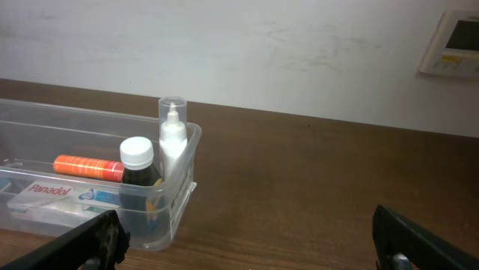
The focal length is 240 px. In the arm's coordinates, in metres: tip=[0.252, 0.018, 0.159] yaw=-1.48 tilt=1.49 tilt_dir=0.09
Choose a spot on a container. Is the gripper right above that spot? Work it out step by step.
Container: at (47, 131)
Spot straight below the gripper: below the image
Error right in the image: about -0.265 m
Error up in the image: about 0.233 m
Image right, in the arm's axes = (cos(yaw), sin(yaw)) = (cos(-1.48), sin(-1.48)) = (0.091, -0.996)
Image up, in the arm's axes = (-sin(yaw), cos(yaw)) = (0.996, 0.091)
Move = error right * image right + error up * image up = -0.265 * (0.091, -0.996) + 0.233 * (0.996, 0.091) = (0.208, 0.285) m
Goal = tip + move = (0.252, 0.018) + (0.208, 0.285) = (0.460, 0.303) m
Distance to move = sqrt(0.208^2 + 0.285^2) = 0.353 m
Lined up (within 0.02 m)? 0.353 >= 0.02, so no
